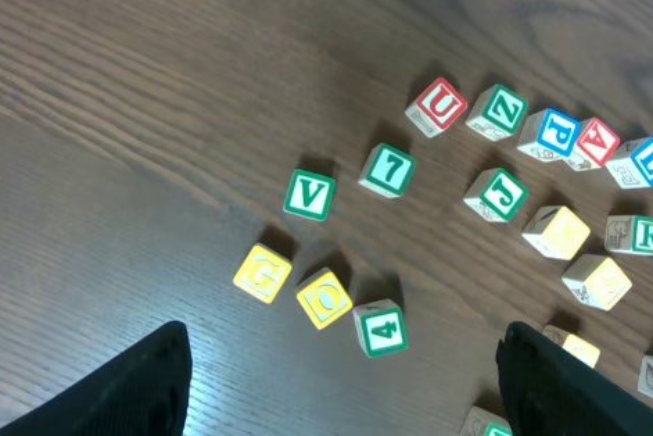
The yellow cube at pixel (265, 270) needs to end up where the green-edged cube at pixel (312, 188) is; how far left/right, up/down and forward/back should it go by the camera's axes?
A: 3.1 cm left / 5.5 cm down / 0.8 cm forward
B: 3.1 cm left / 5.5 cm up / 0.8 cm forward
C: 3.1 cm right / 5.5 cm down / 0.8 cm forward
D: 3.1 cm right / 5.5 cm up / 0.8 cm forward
D: 3.1 cm right / 5.5 cm up / 0.8 cm forward
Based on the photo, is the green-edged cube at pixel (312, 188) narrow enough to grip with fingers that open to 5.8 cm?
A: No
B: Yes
B: Yes
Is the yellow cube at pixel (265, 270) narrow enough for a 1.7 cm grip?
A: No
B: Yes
A: No
